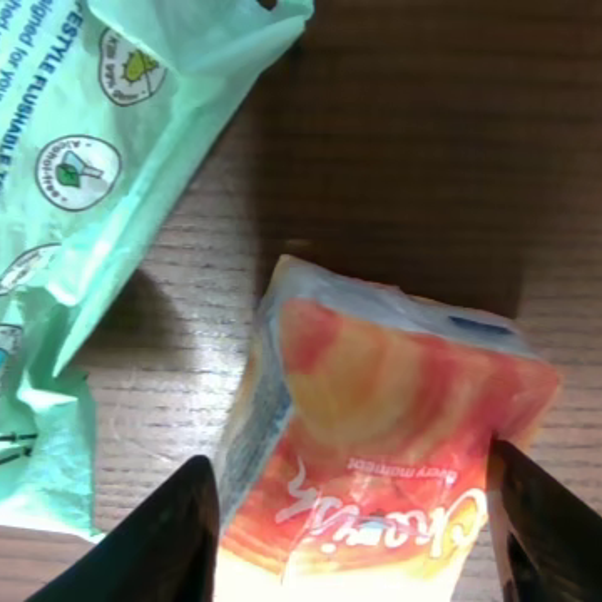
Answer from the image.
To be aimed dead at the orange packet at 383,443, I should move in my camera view up.
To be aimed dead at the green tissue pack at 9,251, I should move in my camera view up.
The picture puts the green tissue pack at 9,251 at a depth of 78 millimeters.
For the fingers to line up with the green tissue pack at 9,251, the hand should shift 47 millimeters to the left.
